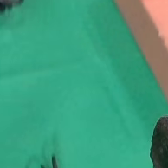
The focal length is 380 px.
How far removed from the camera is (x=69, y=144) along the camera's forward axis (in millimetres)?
380

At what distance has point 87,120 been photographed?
0.402m

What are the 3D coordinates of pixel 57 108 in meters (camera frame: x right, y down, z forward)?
(-0.029, 0.026, 0.397)

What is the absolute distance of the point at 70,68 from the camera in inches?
16.99

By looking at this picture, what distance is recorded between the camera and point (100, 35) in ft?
1.560

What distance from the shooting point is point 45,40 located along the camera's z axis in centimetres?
44.2

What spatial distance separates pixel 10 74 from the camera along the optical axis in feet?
1.311

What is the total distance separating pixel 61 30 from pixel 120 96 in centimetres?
10.4

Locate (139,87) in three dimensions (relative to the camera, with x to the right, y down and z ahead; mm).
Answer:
(60, 4, 450)

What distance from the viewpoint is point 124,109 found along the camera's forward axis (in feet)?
1.395

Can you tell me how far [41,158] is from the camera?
362 mm

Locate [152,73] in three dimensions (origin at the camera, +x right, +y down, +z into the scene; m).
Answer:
(0.076, -0.012, 0.469)

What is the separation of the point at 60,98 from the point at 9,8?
5.17 inches

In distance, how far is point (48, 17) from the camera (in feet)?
1.516
